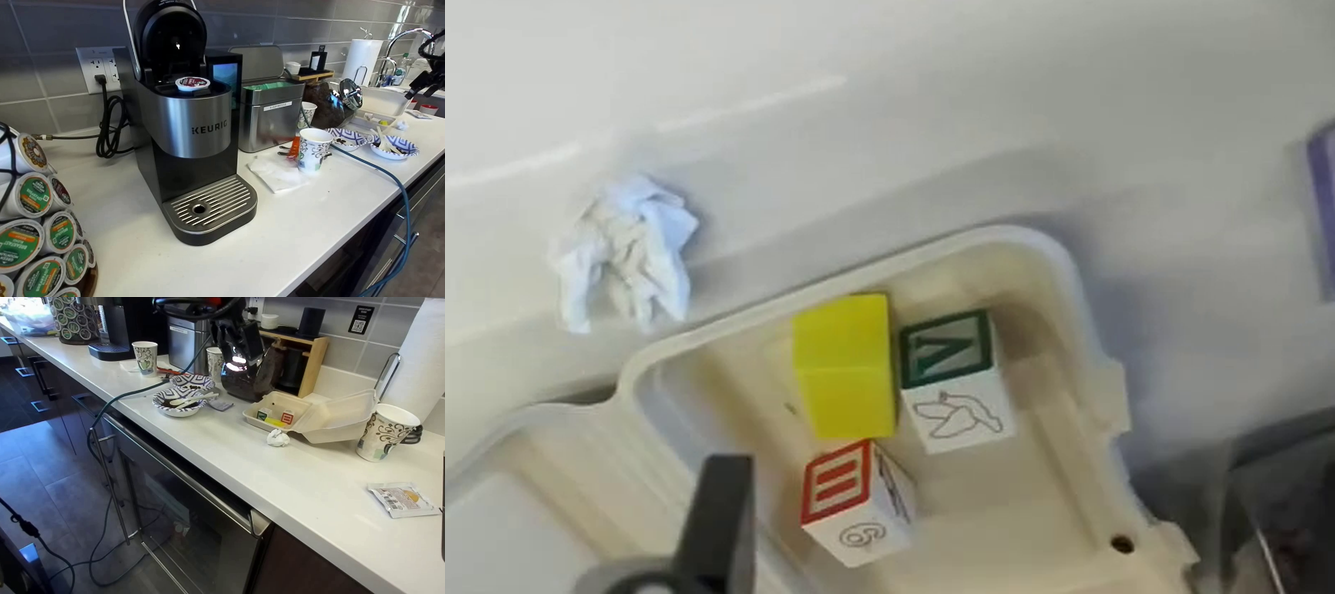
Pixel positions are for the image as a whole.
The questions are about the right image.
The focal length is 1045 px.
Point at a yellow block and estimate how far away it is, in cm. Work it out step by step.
Location: (845, 368)
Edges: (793, 371), (897, 364)
Size in pixels = sqrt((897 - 793)^2 + (371 - 364)^2) = 104 px
Physical size ≈ 3.3 cm
Distance = focal length * physical size / size in pixels = 1045 * 3.3 / 104 = 33.2 cm
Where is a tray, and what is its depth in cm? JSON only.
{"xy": [1021, 543], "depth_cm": 41.9}
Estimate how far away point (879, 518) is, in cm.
36.2
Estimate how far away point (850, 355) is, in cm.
33.0
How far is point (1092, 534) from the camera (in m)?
0.416
